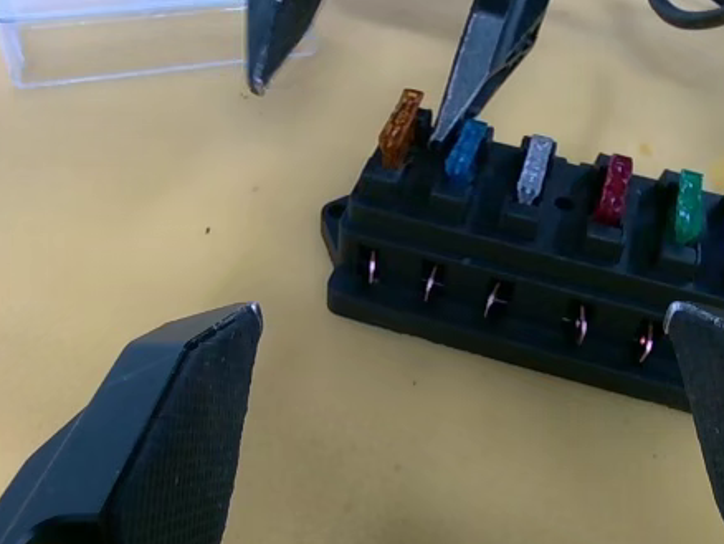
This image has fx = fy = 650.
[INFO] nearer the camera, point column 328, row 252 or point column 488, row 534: point column 488, row 534
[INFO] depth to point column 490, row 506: 14 cm
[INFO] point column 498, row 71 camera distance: 15 cm
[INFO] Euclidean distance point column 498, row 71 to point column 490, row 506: 10 cm
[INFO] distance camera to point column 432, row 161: 16 cm
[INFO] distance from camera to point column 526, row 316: 15 cm
